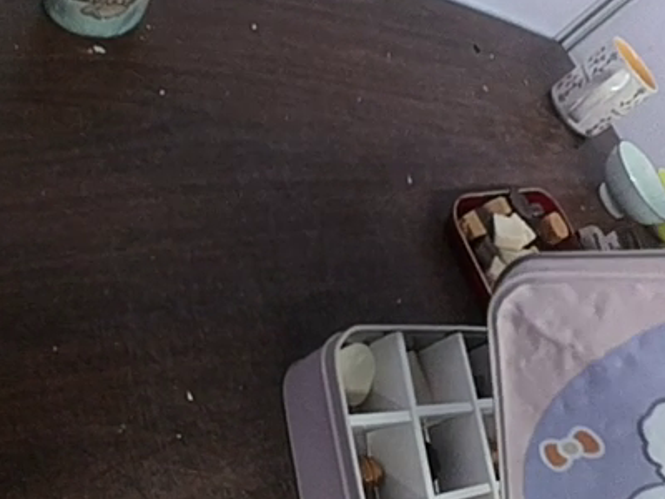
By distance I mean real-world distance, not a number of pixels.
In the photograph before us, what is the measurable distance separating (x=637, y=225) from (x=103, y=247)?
642 mm

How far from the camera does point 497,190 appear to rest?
1.654ft

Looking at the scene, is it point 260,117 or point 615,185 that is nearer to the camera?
point 260,117

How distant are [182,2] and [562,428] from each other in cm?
40.1

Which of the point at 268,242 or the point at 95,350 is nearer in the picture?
the point at 95,350

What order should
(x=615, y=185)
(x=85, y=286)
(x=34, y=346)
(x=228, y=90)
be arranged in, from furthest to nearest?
(x=615, y=185) > (x=228, y=90) > (x=85, y=286) > (x=34, y=346)

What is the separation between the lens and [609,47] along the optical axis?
2.006 ft

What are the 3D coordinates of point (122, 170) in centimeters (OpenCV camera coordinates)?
(-12.2, -4.8, 30.9)

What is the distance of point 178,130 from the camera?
0.345 metres

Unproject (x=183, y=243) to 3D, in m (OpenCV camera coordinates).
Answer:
(-0.084, -0.004, 0.308)

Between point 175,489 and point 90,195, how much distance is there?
0.163 metres

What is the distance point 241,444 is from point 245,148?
19.2cm

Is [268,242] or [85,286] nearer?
[85,286]

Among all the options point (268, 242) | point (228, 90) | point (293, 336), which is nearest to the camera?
point (293, 336)

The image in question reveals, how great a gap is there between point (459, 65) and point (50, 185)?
0.457m

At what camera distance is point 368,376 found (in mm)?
292

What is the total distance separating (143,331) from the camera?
0.887 ft

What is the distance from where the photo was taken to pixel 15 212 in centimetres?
26.3

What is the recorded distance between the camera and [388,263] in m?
0.382

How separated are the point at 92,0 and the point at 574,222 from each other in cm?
49.4

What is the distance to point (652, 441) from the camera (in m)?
0.145

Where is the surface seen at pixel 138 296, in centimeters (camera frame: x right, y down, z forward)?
(-10.1, 2.3, 27.9)

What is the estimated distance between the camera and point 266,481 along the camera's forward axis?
0.869ft
